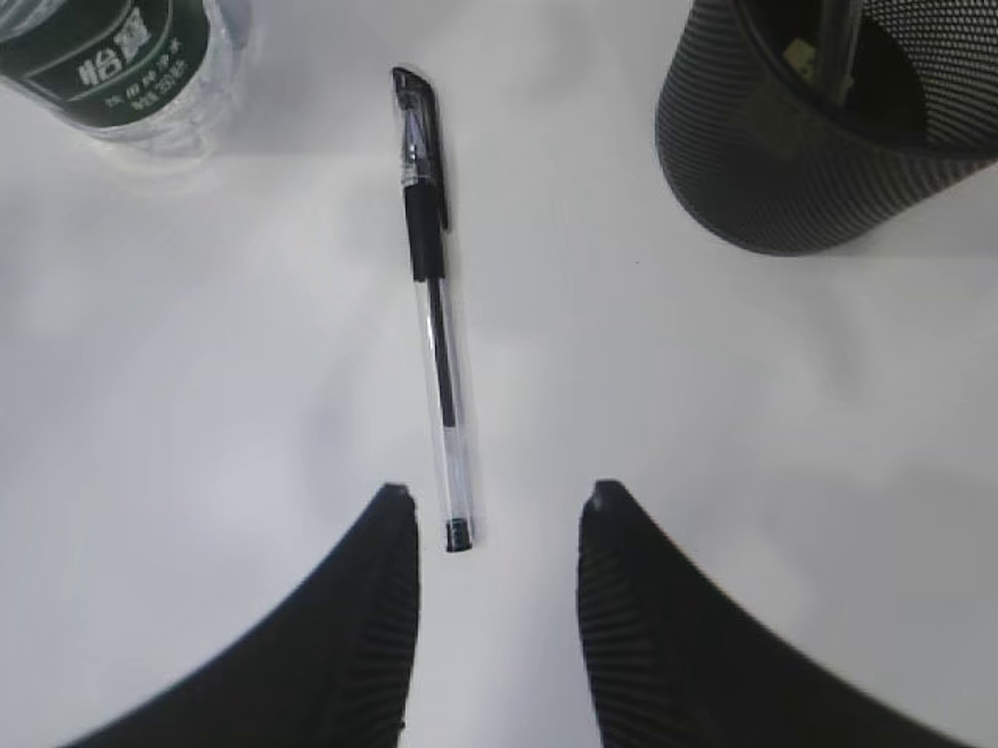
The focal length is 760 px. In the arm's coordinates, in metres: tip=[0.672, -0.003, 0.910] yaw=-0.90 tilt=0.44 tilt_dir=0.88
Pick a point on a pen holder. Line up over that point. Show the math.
Pen holder: at (785, 172)
Going straight down, the gripper lands at: (523, 428)
Gap right in the image ~ 0.060 m
Gap up in the image ~ 0.065 m
Image right, in the arm's axes = (cos(yaw), sin(yaw)) = (cos(-0.90), sin(-0.90)) = (0.622, -0.783)
Image up, in the arm's axes = (-sin(yaw), cos(yaw)) = (0.783, 0.622)
Move = gap right * image right + gap up * image up = 0.060 * (0.622, -0.783) + 0.065 * (0.783, 0.622) = (0.088, -0.007) m
Target = tip + move = (0.672, -0.003) + (0.088, -0.007) = (0.760, -0.010) m
Length of the move = sqrt(0.088**2 + (-0.007)**2) = 0.088 m
Lined up to begin with (within 0.02 m)? 0.088 >= 0.02, so no
